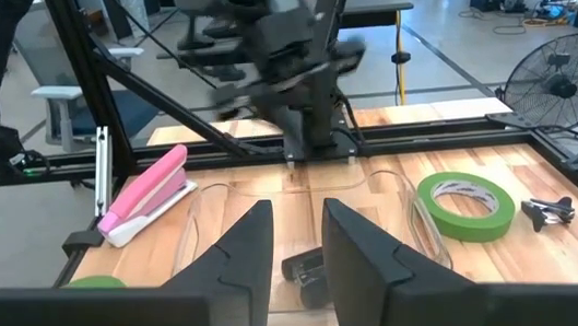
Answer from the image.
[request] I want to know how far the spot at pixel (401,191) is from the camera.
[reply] 55.4 centimetres
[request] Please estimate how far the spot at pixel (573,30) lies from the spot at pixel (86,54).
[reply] 455.0 centimetres
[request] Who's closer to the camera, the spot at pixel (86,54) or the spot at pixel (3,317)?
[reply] The spot at pixel (3,317)
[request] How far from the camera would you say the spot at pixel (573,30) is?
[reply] 362.3 centimetres
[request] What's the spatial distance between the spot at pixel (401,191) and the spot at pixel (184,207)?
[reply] 34.1 centimetres
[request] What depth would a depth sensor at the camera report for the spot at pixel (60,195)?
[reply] 203.9 centimetres
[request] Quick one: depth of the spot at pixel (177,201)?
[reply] 56.7 centimetres
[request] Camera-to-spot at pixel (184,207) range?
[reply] 55.9 centimetres
